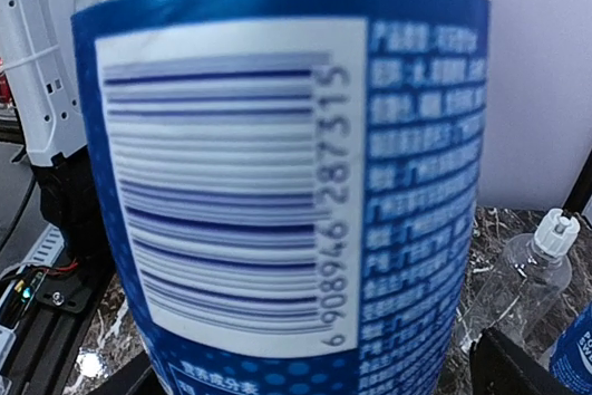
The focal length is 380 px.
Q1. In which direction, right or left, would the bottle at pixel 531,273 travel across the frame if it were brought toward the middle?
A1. left

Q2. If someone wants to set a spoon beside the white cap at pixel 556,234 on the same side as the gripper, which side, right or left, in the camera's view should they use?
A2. left

